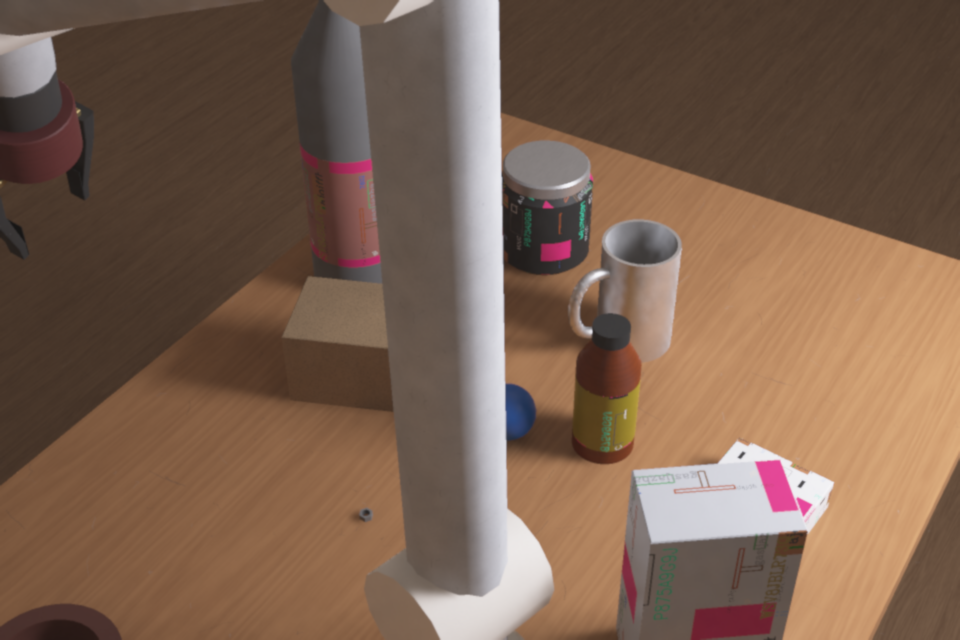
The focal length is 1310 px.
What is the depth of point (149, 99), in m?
2.918
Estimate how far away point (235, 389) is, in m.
1.150
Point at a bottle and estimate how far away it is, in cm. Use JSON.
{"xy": [606, 392], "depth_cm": 102.6}
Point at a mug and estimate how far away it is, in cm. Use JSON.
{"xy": [635, 284], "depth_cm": 111.7}
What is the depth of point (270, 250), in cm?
249.0
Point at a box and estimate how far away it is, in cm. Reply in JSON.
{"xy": [338, 345], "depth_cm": 108.6}
